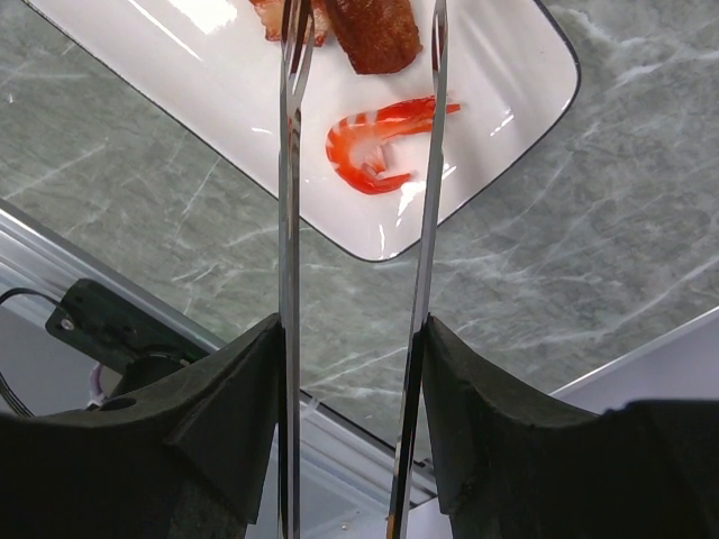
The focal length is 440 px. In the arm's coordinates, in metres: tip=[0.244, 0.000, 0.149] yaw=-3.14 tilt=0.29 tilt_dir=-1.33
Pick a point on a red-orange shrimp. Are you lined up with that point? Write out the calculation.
Red-orange shrimp: at (357, 137)
Going straight down, the gripper lands at: (374, 180)
Offset right in the picture ≈ -0.009 m
Offset up in the picture ≈ 0.024 m
Picture right, in the arm's axes = (cos(yaw), sin(yaw)) = (cos(-3.14), sin(-3.14)) = (-1.000, -0.002)
Picture up, in the arm's axes = (-sin(yaw), cos(yaw)) = (0.002, -1.000)
Move = offset right · picture right + offset up · picture up = -0.009 · (-1.000, -0.002) + 0.024 · (0.002, -1.000) = (0.009, -0.024) m
New position = tip + move = (0.244, 0.000) + (0.009, -0.024) = (0.253, -0.024) m
Distance to move = √(0.009² + (-0.024)²) = 0.026 m
Lined up (within 0.02 m)? 0.026 ≥ 0.02, so no
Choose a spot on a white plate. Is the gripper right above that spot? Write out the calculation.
White plate: at (198, 56)
Going straight down, the gripper lands at: (374, 180)
Offset right in the picture ≈ -0.090 m
Offset up in the picture ≈ 0.062 m
Picture right, in the arm's axes = (cos(yaw), sin(yaw)) = (cos(-3.14), sin(-3.14)) = (-1.000, -0.002)
Picture up, in the arm's axes = (-sin(yaw), cos(yaw)) = (0.002, -1.000)
Move = offset right · picture right + offset up · picture up = -0.090 · (-1.000, -0.002) + 0.062 · (0.002, -1.000) = (0.090, -0.062) m
New position = tip + move = (0.244, 0.000) + (0.090, -0.062) = (0.334, -0.062) m
Distance to move = √(0.090² + (-0.062)²) = 0.109 m
Lined up (within 0.02 m)? 0.109 ≥ 0.02, so no
